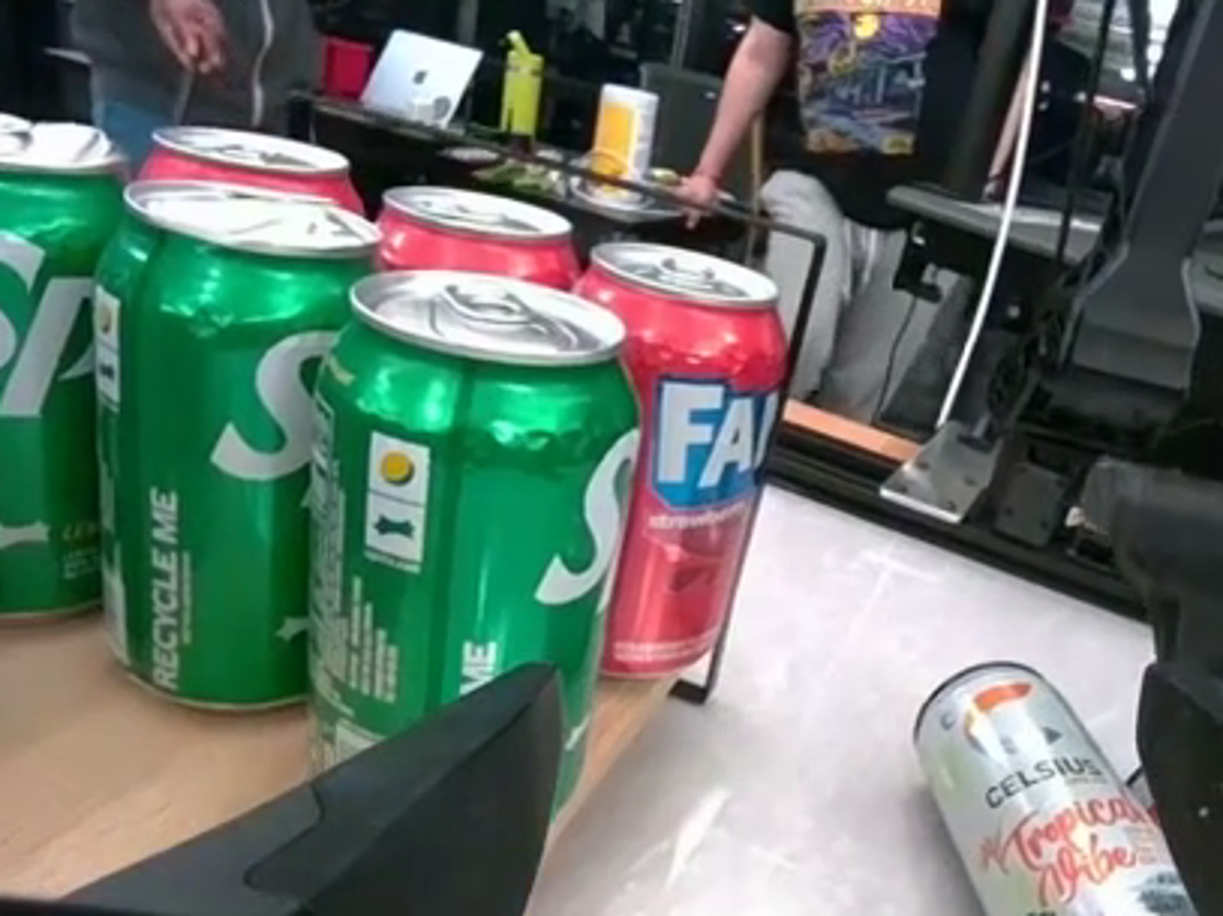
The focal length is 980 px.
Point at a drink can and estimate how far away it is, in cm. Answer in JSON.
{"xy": [229, 307], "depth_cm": 20.1}
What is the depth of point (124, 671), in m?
0.255
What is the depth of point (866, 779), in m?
0.364
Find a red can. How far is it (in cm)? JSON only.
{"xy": [704, 355], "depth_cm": 25.4}
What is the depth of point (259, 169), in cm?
28.0
